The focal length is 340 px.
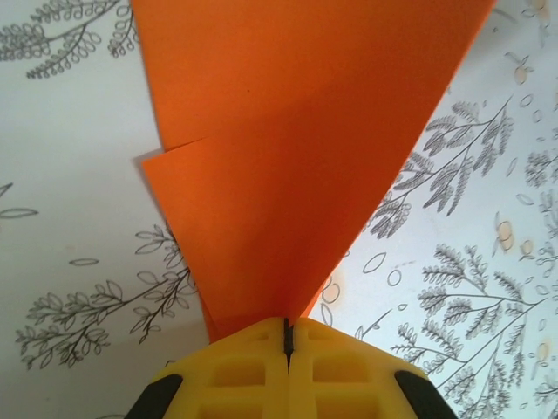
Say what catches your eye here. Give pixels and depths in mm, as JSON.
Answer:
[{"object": "paper", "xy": [296, 158], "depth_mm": 102}]

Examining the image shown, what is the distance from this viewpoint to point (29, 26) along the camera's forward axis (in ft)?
0.244

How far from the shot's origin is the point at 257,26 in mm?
97

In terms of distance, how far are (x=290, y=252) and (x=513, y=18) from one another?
0.156 metres

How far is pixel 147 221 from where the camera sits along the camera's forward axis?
0.086 meters

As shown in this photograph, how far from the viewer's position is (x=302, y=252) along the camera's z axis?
102 mm

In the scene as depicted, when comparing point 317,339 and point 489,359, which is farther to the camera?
point 489,359

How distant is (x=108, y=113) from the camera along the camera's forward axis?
8.2 cm

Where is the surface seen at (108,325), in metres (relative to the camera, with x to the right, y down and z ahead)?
(-0.042, 0.028, 0.082)

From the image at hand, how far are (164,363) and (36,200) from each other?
0.050 metres

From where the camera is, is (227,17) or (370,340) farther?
(370,340)

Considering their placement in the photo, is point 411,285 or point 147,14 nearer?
point 147,14

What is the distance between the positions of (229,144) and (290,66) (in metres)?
0.030

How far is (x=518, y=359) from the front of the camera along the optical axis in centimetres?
16.0

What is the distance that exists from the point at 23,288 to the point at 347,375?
74 mm

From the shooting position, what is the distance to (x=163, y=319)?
88 mm

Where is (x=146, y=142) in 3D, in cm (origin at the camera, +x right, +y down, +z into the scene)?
(-3.4, -1.7, 8.5)

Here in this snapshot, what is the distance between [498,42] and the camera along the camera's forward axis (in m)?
0.151
